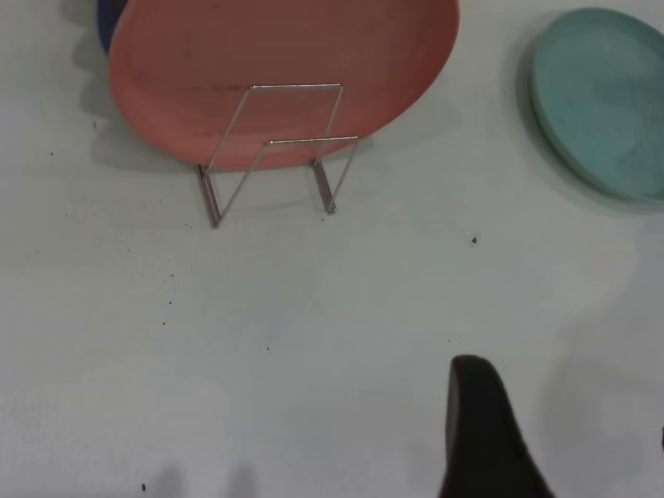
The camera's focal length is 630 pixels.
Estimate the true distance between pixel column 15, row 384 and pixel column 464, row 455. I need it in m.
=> 0.336
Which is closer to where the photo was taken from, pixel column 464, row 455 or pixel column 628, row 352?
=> pixel column 464, row 455
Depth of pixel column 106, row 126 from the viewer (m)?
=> 0.428
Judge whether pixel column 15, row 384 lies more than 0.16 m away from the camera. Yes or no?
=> yes
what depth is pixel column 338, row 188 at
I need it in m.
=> 0.464
